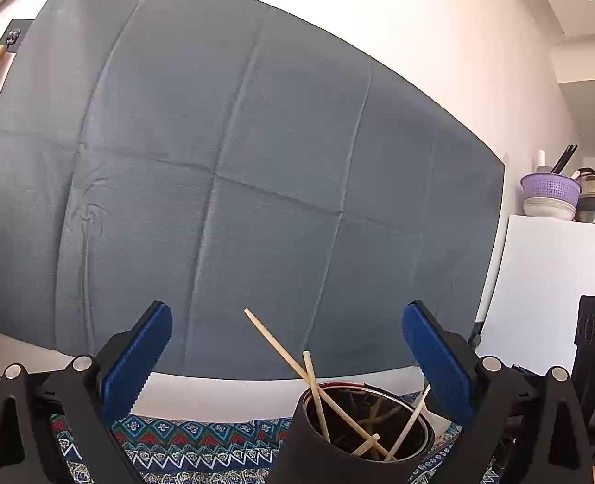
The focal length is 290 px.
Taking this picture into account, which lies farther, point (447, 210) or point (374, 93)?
point (447, 210)

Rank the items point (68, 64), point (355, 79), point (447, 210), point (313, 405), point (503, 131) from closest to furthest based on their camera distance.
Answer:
1. point (313, 405)
2. point (68, 64)
3. point (355, 79)
4. point (447, 210)
5. point (503, 131)

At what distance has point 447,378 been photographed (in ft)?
0.24

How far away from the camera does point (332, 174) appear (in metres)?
0.44

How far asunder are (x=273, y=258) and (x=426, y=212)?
34.0 centimetres

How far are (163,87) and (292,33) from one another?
0.22 metres

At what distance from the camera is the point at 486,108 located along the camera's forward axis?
628mm

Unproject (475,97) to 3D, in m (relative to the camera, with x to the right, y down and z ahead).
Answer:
(0.497, -0.384, 0.597)

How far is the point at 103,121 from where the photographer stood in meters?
0.28

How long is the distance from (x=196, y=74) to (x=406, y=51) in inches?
17.18

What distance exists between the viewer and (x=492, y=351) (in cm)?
70.8

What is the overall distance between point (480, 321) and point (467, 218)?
38.2 cm

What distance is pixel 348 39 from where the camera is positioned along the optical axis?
41.2 cm

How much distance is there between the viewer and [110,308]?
0.33m

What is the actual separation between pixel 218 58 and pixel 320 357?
51.5cm

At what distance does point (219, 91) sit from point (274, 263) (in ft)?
0.85

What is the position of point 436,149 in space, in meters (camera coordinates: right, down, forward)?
(0.301, -0.194, 0.540)

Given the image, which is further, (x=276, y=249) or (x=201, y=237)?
(x=276, y=249)

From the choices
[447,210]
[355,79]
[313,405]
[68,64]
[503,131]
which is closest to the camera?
[313,405]

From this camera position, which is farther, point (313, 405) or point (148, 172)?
point (148, 172)

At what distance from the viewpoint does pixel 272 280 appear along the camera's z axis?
0.42 m

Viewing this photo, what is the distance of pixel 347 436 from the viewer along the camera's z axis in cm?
20.2

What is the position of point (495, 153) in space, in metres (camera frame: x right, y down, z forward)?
(0.595, -0.250, 0.671)
